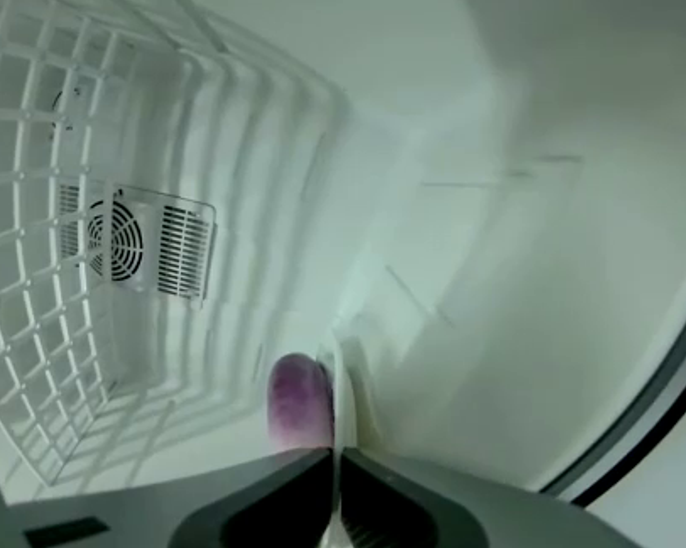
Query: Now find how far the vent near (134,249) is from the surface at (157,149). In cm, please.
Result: The distance is about 9.5 cm.
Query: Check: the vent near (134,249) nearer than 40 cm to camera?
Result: yes
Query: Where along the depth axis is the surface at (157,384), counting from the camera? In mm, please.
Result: 257 mm or so.
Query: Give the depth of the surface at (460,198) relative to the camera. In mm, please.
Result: The depth is 128 mm.
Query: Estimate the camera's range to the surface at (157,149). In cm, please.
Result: The depth is 19.5 cm.
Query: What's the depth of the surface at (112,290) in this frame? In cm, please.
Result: Maybe 21.2 cm.
